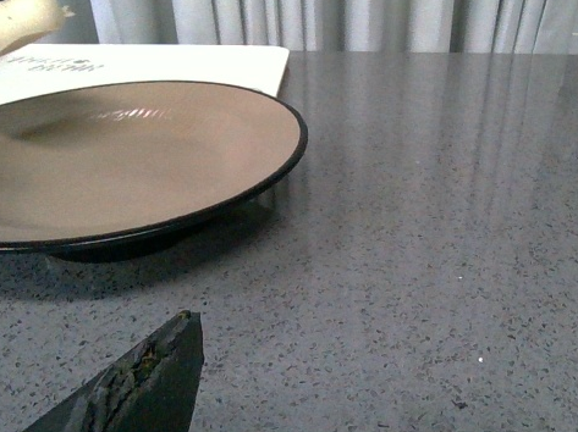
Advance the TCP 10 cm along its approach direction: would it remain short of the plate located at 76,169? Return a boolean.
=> True
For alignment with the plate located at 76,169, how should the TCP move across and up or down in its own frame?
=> 0.177 m left and 0.055 m down.
